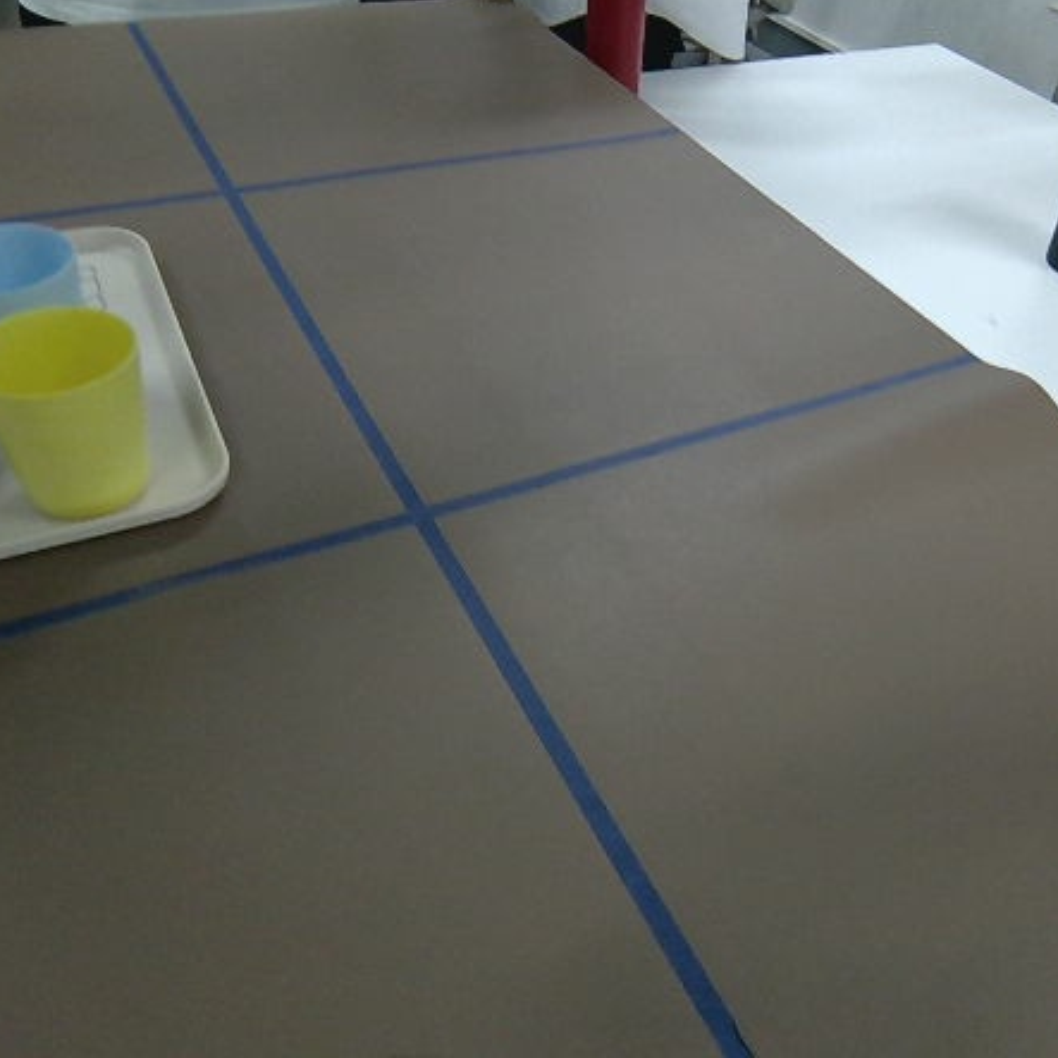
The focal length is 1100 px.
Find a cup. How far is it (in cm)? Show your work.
Pixel: (77, 462)
Edge pixels: (42, 308), (70, 519)
Size in pixels = √((70 - 42)² + (519 - 308)²) = 213 px
True size ≈ 10.3 cm
Distance from the camera = focal length × true size / size in pixels = 1100 × 10.3 / 213 = 53.2 cm
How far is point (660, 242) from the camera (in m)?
0.840
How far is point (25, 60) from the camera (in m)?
0.991
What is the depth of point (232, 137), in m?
0.909
